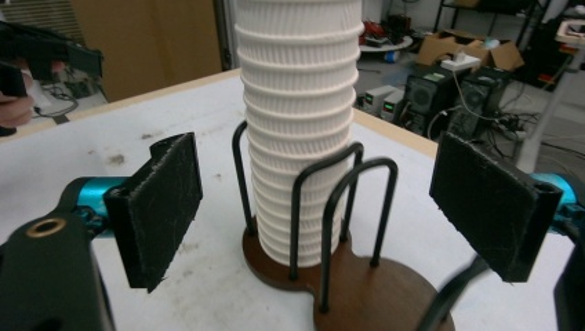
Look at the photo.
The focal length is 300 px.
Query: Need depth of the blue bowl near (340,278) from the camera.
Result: I can't answer that: there isn't a blue bowl in the photo.
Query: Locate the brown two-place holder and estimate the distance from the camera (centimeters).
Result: (375,293), 24.8 cm
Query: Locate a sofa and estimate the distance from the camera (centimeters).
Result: I don't see a sofa.
